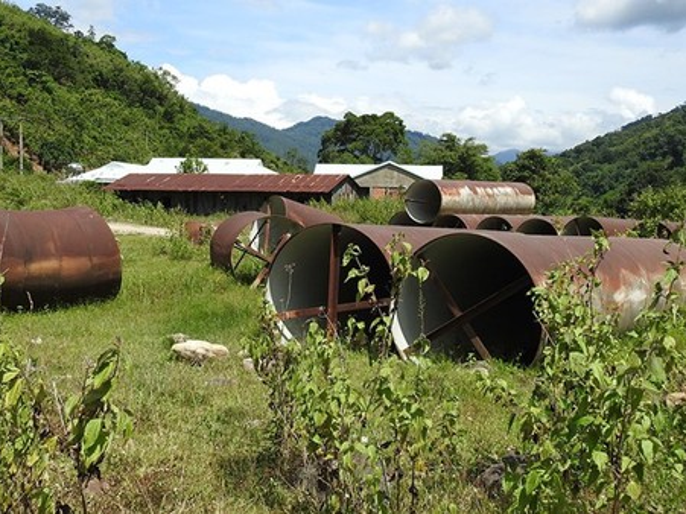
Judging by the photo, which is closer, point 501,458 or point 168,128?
point 501,458

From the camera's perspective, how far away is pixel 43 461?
8.69 feet

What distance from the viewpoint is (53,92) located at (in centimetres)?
6142

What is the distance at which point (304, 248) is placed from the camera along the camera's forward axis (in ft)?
29.0

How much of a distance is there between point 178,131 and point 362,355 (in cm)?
6569

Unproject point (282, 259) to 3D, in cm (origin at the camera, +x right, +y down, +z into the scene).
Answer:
(-74, 3, 863)

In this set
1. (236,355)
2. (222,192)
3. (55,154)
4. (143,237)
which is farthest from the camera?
(55,154)

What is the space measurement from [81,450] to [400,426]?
1.30 meters

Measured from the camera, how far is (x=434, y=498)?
12.2ft

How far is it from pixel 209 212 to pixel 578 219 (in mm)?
21537

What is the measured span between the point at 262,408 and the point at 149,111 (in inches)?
2794

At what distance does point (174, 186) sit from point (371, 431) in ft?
105

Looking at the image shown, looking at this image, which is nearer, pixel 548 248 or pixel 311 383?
pixel 311 383

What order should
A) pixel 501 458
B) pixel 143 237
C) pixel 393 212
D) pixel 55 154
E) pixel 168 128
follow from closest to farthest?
pixel 501 458 < pixel 143 237 < pixel 393 212 < pixel 55 154 < pixel 168 128

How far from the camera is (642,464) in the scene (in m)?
2.56

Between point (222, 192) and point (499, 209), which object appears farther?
point (222, 192)

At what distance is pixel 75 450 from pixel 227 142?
222 ft

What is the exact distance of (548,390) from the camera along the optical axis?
3.22m

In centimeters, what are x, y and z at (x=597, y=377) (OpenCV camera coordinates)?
(83, 40, 240)

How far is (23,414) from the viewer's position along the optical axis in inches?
108

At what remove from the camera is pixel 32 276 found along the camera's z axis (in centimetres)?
897

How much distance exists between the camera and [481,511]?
12.2 feet

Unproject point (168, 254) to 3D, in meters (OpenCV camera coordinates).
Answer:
(-3.78, -0.05, 15.32)
